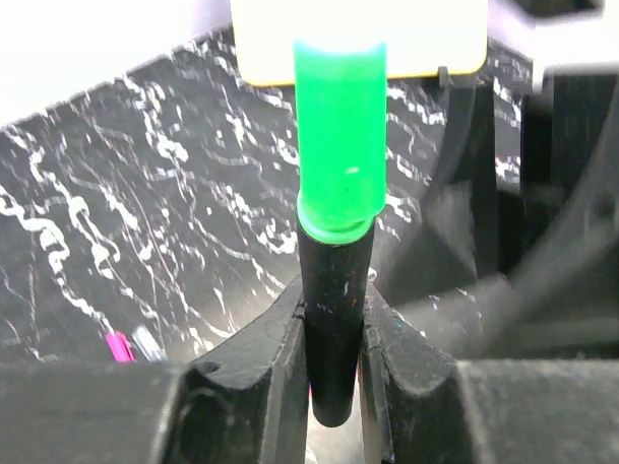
the surface at (339, 346) / the surface at (326, 148) distance - 53 mm
the surface at (554, 269) camera depth - 123 mm
measured distance the surface at (168, 236) to the surface at (427, 242) - 362 mm
which nearer the surface at (362, 353) vs the surface at (326, 148) - The surface at (326, 148)
